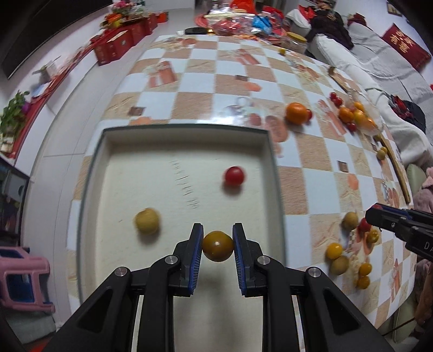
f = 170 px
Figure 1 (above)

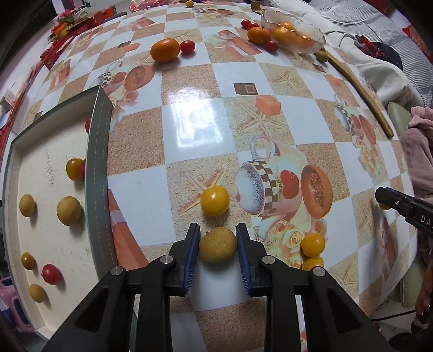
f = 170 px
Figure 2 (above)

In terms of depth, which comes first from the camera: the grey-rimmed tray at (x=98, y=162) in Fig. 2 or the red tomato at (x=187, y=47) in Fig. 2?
The grey-rimmed tray is the nearer one.
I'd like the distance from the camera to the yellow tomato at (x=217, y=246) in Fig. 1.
Somewhere near 10.7 cm.
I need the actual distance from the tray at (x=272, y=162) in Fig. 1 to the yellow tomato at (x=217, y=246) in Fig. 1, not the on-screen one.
Close to 11.2 cm.
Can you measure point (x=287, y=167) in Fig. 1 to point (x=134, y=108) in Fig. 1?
24.6 cm
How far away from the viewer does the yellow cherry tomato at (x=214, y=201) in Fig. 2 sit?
Depth: 11.7 cm.
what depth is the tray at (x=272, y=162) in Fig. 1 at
Approximately 17.5 cm.
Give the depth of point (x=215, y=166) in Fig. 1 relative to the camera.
It's 19.6 cm away.
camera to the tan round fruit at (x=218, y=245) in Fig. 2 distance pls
That's 10.2 cm.
